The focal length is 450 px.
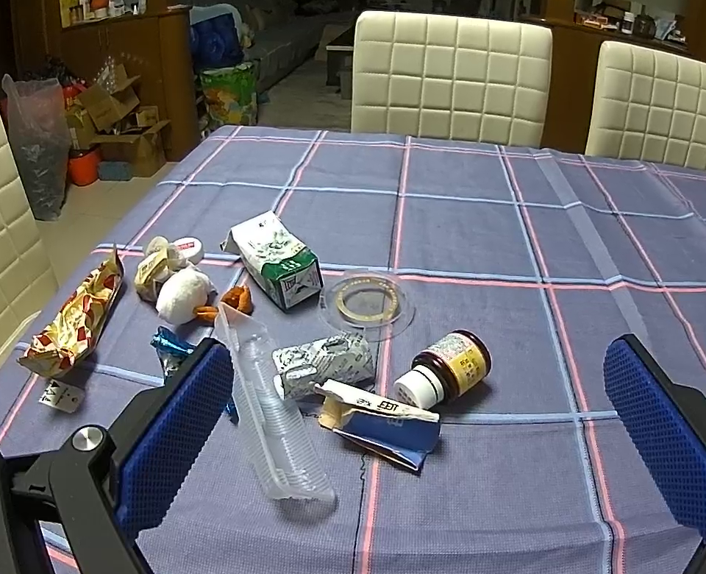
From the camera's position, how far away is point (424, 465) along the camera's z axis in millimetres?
292

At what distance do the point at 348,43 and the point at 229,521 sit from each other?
141.42 inches

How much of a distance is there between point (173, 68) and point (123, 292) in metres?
2.17

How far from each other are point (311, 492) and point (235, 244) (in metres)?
0.26

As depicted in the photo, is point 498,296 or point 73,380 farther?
point 498,296

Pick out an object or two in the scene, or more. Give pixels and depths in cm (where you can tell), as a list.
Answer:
- crumpled foil pack (326,363): 32.4 cm
- small brown bottle (449,368): 30.7 cm
- torn blue box (383,422): 29.0 cm
- clear lid (366,302)

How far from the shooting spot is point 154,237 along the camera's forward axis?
1.651 ft

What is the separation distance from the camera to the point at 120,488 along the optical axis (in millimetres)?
70

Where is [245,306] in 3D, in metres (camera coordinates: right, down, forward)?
(-0.097, 0.019, 0.399)

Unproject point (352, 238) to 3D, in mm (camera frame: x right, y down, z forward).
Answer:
(-1, -53, 500)

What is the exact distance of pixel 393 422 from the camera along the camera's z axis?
289mm

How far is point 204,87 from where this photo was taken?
99.16 inches

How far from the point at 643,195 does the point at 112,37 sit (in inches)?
102.41

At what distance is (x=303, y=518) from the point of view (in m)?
0.26

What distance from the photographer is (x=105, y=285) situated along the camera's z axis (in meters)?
0.41

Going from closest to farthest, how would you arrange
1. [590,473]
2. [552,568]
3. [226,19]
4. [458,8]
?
[552,568]
[590,473]
[226,19]
[458,8]

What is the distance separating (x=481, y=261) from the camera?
0.47m

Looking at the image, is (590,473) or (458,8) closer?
(590,473)
